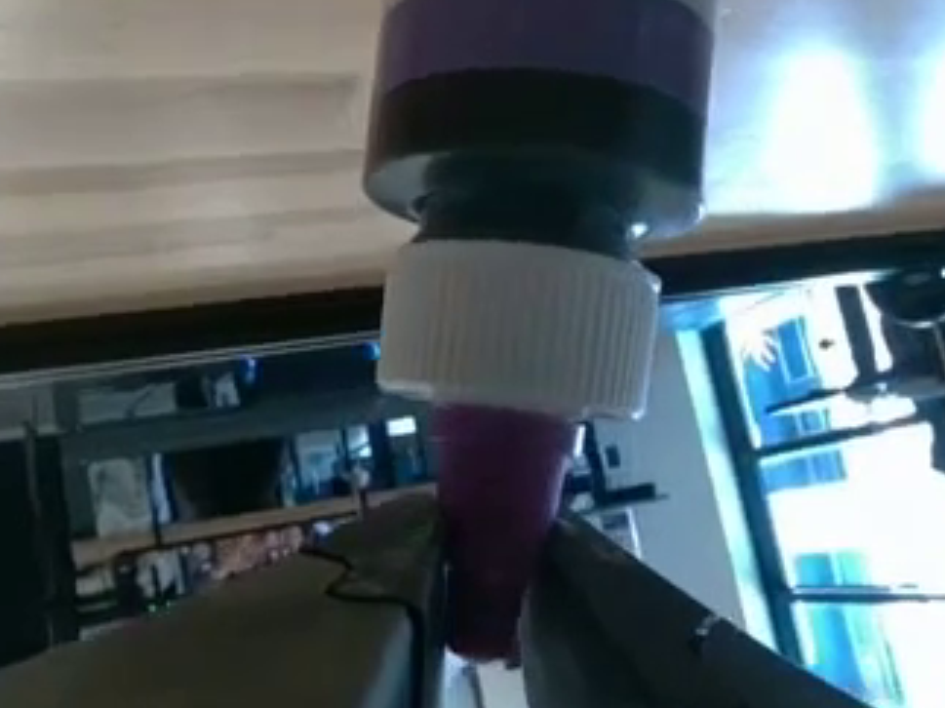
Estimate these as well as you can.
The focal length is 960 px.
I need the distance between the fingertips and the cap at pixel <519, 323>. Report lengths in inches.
About 1.3 in
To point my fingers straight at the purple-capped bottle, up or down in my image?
Up
